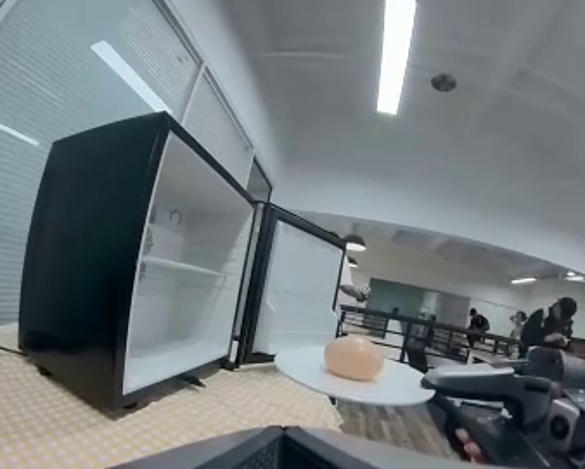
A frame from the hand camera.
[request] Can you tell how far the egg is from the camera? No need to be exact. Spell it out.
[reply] eighteen centimetres
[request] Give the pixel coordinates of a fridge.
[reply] (132, 276)
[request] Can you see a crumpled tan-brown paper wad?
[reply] no
